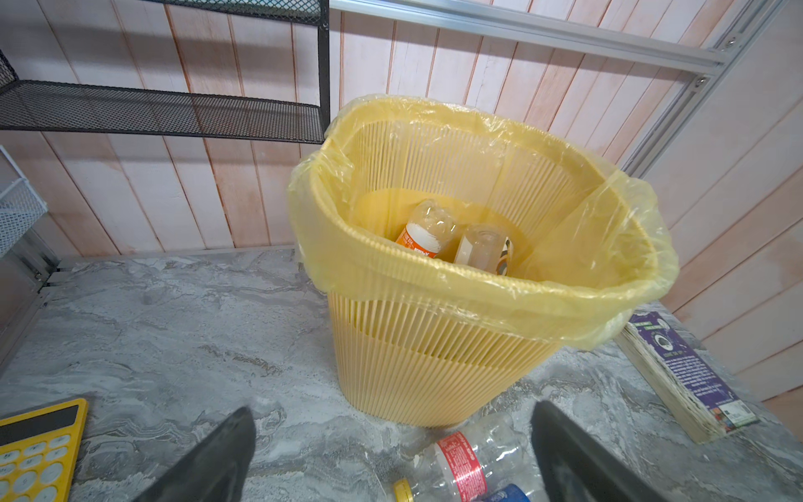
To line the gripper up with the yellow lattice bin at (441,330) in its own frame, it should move 3.5 cm right and 4.1 cm down.
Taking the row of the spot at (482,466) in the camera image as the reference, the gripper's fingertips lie above it.
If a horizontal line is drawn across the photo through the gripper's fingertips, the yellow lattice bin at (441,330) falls above it.
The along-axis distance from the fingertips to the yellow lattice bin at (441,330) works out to 9.1 cm.
